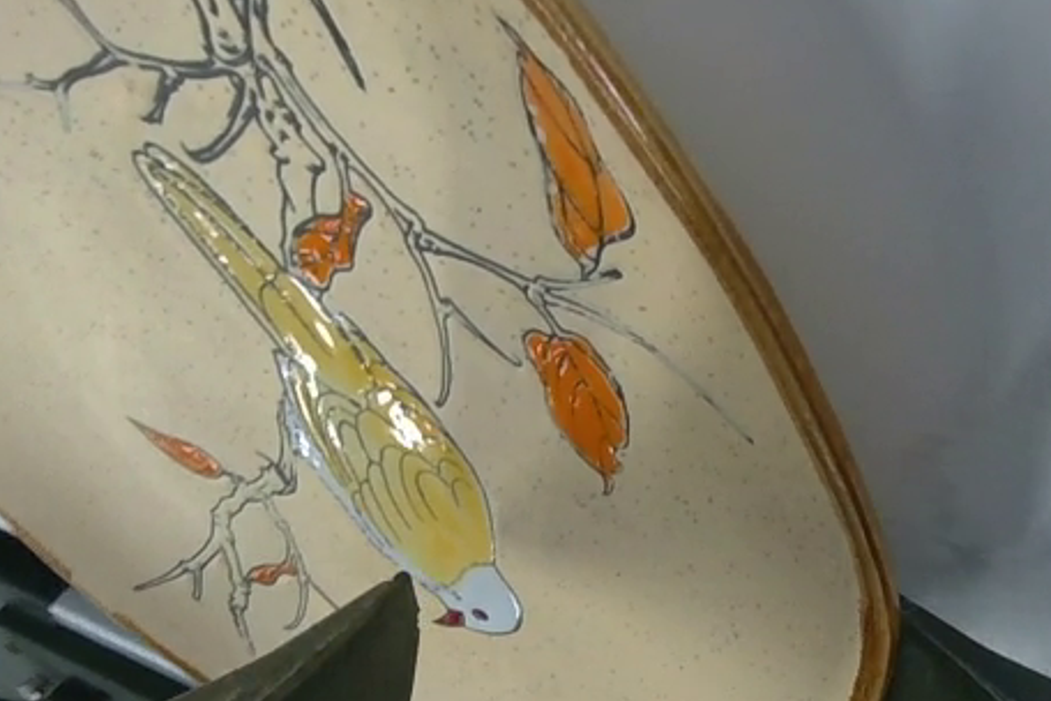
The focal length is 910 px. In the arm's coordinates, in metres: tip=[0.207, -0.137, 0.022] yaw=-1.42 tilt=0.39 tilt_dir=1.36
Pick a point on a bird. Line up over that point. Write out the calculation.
Bird: pixel (358, 425)
Going straight down, the gripper lands at: (631, 603)
Offset right in the picture ≈ -0.053 m
Offset up in the picture ≈ 0.019 m
Picture right, in the arm's axes = (cos(yaw), sin(yaw)) = (cos(-1.42), sin(-1.42)) = (0.150, -0.989)
Picture up, in the arm's axes = (-sin(yaw), cos(yaw)) = (0.989, 0.150)
Move = offset right × picture right + offset up × picture up = -0.053 × (0.150, -0.989) + 0.019 × (0.989, 0.150) = (0.011, 0.055) m
New position = tip + move = (0.207, -0.137) + (0.011, 0.055) = (0.218, -0.082) m
Distance to move = √(0.011² + 0.055²) = 0.056 m
Lined up already (within 0.02 m)? 0.056 ≥ 0.02, so no
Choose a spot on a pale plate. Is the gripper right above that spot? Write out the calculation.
Pale plate: pixel (328, 282)
Going straight down, the gripper lands at: (631, 603)
Offset right in the picture ≈ -0.052 m
Offset up in the picture ≈ 0.046 m
Picture right, in the arm's axes = (cos(yaw), sin(yaw)) = (cos(-1.42), sin(-1.42)) = (0.150, -0.989)
Picture up, in the arm's axes = (-sin(yaw), cos(yaw)) = (0.989, 0.150)
Move = offset right × picture right + offset up × picture up = -0.052 × (0.150, -0.989) + 0.046 × (0.989, 0.150) = (0.038, 0.058) m
New position = tip + move = (0.207, -0.137) + (0.038, 0.058) = (0.245, -0.079) m
Distance to move = √(0.038² + 0.058²) = 0.069 m
Lined up (within 0.02 m)? 0.069 ≥ 0.02, so no
